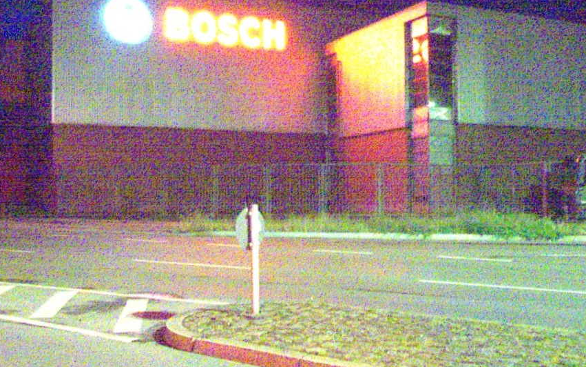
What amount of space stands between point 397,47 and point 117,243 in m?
19.3

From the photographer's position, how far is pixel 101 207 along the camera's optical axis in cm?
3428

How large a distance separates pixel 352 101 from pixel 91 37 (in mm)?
13755

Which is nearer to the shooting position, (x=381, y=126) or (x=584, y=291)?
(x=584, y=291)

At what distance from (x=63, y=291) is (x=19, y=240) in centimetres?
1037

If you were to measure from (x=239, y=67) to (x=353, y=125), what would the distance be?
7.00 m

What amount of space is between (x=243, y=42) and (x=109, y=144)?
9.14m

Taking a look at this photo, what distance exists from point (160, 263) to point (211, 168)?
23.7 metres

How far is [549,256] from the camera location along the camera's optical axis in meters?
14.0

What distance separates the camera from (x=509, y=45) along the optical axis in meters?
33.0

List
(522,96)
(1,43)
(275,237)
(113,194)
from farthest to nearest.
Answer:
(1,43)
(522,96)
(113,194)
(275,237)

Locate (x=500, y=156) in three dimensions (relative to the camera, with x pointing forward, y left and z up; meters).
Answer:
(32.76, -9.91, 1.28)

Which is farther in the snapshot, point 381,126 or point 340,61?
point 340,61

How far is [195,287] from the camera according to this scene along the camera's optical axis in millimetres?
9913

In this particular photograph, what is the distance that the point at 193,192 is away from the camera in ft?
119

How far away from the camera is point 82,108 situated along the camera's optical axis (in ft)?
111

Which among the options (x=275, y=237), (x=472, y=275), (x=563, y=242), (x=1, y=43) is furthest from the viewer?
(x=1, y=43)

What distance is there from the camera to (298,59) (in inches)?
1546

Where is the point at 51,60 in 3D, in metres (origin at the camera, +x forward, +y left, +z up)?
(33.50, 11.81, 5.85)

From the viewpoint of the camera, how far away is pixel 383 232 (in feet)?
63.2

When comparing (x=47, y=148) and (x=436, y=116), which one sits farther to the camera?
(x=47, y=148)

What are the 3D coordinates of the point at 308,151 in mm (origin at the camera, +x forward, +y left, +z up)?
(39501, -882, 1792)

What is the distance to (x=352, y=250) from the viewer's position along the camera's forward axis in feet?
51.7
